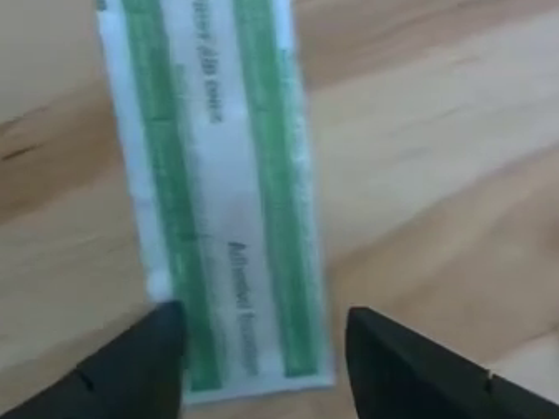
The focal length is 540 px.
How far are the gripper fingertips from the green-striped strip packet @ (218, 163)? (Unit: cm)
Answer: The fingertips are 3.4 centimetres from the green-striped strip packet @ (218, 163).
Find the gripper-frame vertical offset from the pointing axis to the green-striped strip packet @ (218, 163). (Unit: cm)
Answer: The up/down move of the end effector in its own frame that lines it up with the green-striped strip packet @ (218, 163) is 3.2 centimetres up.
